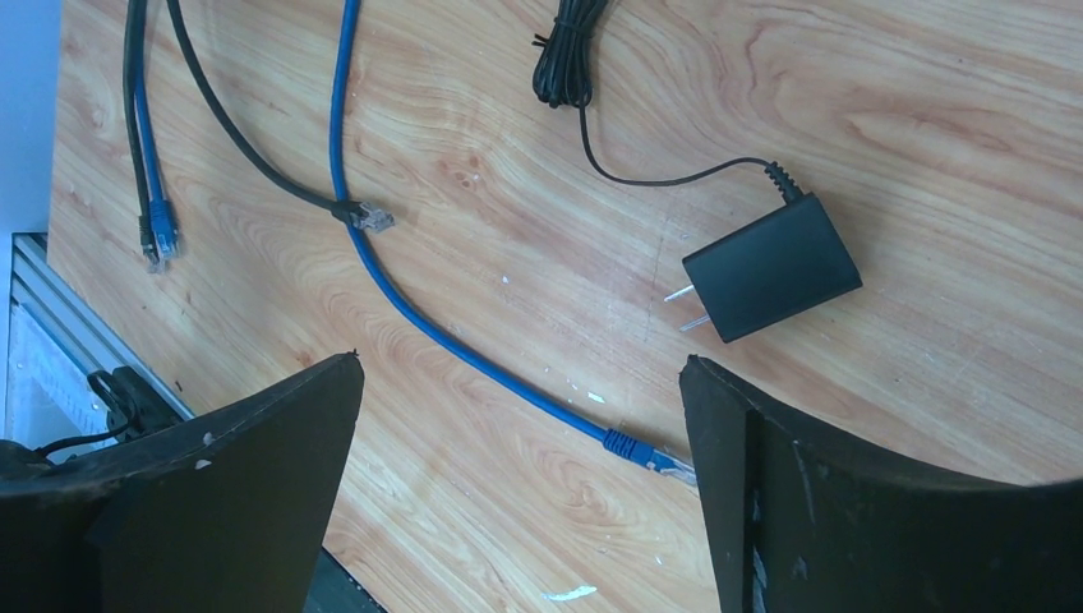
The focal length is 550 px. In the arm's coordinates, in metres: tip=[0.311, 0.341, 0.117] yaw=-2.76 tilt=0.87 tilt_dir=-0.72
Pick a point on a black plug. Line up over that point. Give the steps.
Black plug: pixel (777, 268)
Going straight down, the gripper lands at: (635, 318)
Offset right in the image ≈ 0.058 m
Offset up in the image ≈ 0.025 m
Image right, in the arm's axes = (cos(yaw), sin(yaw)) = (cos(-2.76), sin(-2.76)) = (-0.928, -0.372)
Image up, in the arm's axes = (-sin(yaw), cos(yaw)) = (0.372, -0.928)
Move = offset right × image right + offset up × image up = 0.058 × (-0.928, -0.372) + 0.025 × (0.372, -0.928) = (-0.045, -0.045) m
Target = tip + move = (0.311, 0.341) + (-0.045, -0.045) = (0.266, 0.296) m
Length of the move = √((-0.045)² + (-0.045)²) = 0.064 m
Lined up already (within 0.02 m)? 0.064 ≥ 0.02, so no
